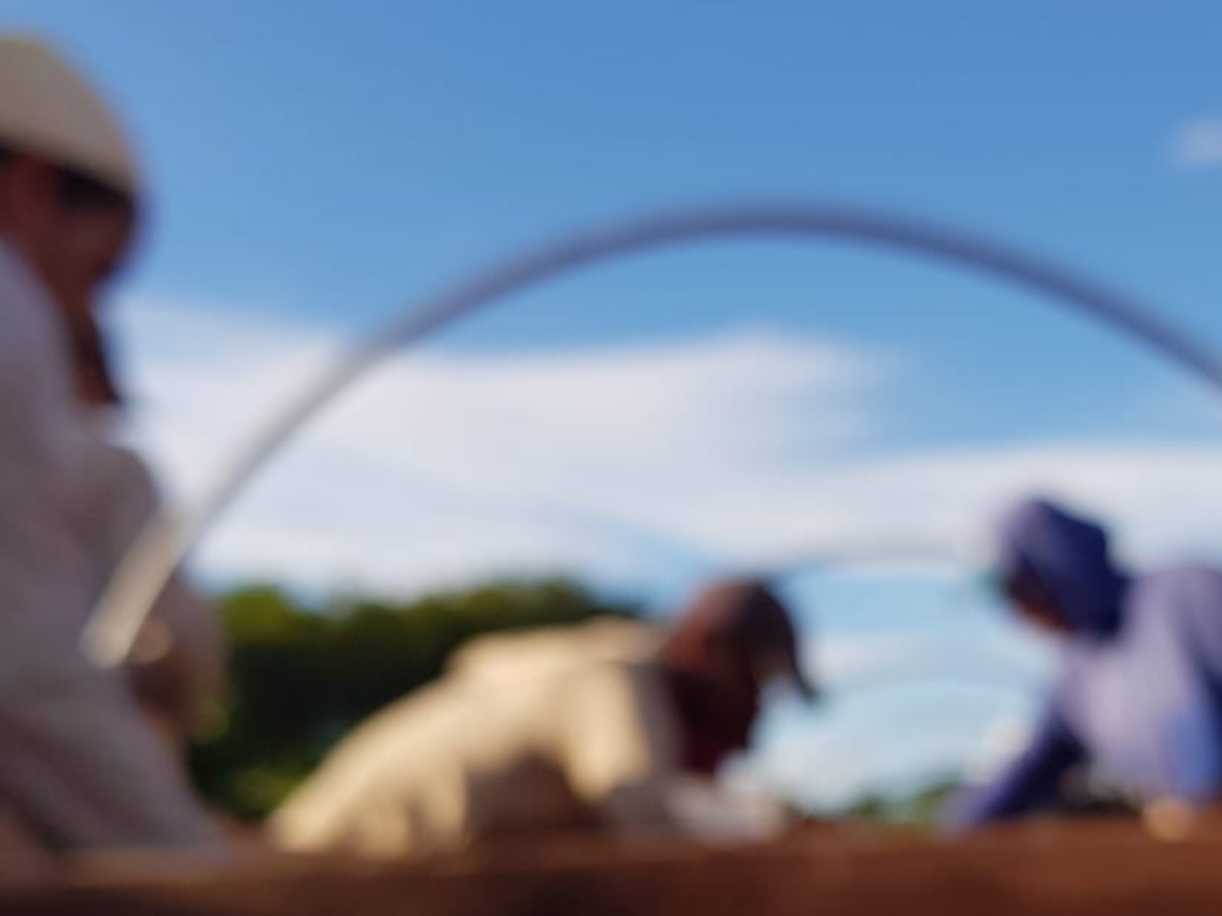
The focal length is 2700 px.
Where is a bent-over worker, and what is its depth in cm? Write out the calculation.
Pixel: (563, 737)
Endpoints: (271, 823), (800, 671)
Apparent span = √((800 − 271)² + (823 − 671)²) = 550 px
Physical span ≈ 100.2 cm
Depth = focal length × physical span ÷ apparent span = 2700 × 100.2 ÷ 550 = 491.9 cm
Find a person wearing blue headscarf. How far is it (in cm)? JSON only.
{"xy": [1162, 681], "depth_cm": 476.4}
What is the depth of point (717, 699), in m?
5.086
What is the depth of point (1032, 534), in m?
4.883
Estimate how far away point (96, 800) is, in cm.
374.3
